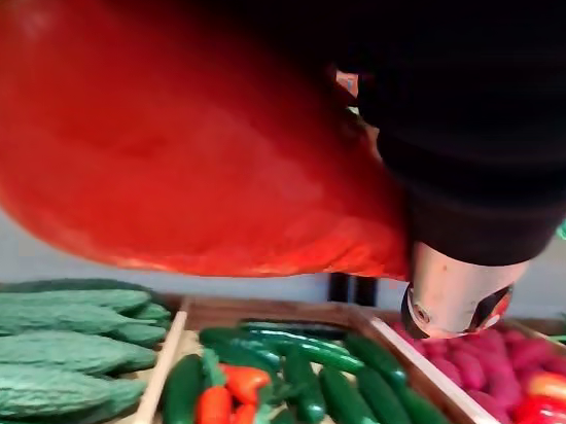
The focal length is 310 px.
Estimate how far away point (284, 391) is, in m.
0.38
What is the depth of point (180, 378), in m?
0.39
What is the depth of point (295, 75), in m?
0.07
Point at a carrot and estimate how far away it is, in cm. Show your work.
Pixel: (246, 380)
Opposite edges: (242, 402), (246, 366)
Size in the image = √((246 − 242)² + (402 − 366)²) = 36 px
Physical size ≈ 4.4 cm
Depth = focal length × physical size / size in the image = 310 × 4.4 / 36 = 37.9 cm
